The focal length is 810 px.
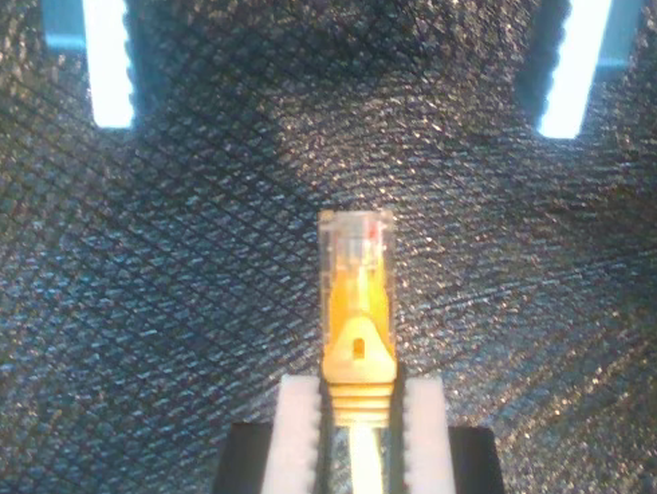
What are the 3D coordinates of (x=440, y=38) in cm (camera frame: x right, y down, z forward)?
(6.0, -11.3, 43.7)

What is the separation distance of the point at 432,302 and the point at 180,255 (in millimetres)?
137

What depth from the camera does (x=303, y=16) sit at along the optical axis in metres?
0.433

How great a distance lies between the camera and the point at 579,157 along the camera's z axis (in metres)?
0.442

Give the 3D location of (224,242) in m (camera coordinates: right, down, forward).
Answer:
(-0.055, -0.003, 0.441)

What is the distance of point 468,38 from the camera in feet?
1.434

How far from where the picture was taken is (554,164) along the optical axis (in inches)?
17.42

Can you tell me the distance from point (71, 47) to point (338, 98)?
0.141 meters

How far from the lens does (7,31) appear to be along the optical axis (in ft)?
1.409

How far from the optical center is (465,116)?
440 mm

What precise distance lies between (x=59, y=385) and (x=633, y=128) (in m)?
0.337

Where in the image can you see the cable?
[362,470]

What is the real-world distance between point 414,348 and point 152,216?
0.157 metres

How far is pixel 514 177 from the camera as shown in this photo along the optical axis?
442 millimetres

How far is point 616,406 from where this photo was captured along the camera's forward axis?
0.439 metres
